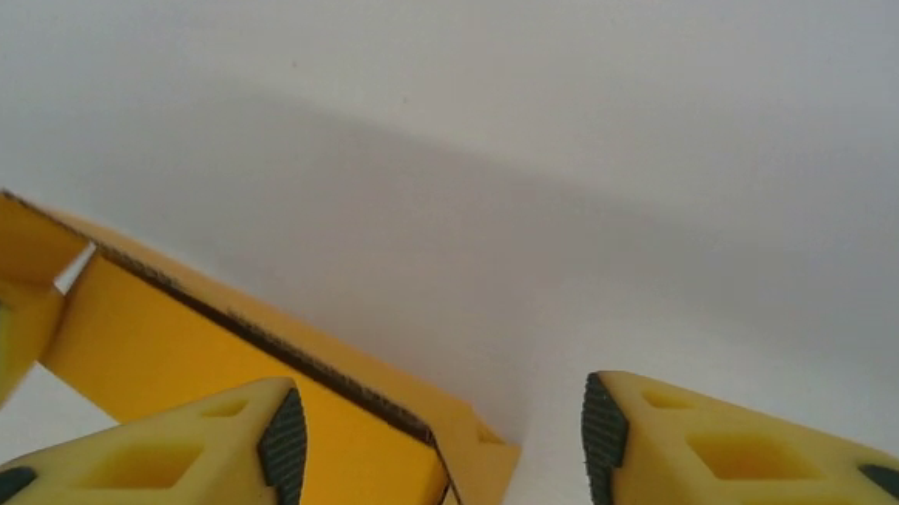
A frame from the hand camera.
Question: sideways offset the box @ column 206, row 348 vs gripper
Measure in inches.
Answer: Around 3.0 inches left.

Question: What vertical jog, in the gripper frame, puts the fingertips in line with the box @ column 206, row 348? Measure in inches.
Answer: The gripper should go 2.3 inches down.

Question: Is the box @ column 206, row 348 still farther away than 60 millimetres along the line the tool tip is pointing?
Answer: Yes

